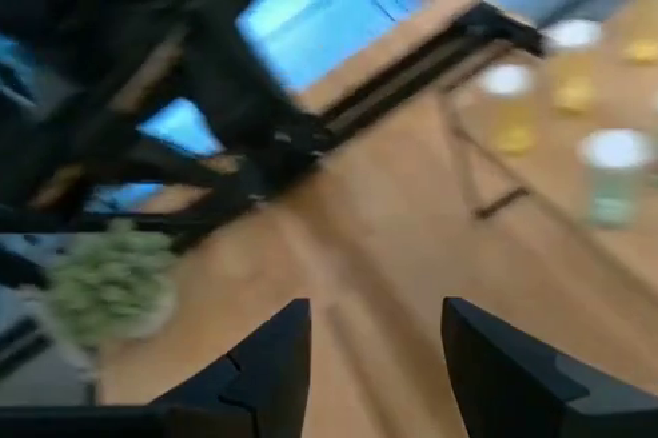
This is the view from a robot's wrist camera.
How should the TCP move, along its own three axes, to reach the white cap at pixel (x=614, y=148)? right 12.9 cm, up 2.2 cm and forward 12.7 cm
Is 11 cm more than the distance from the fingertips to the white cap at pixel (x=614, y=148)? no
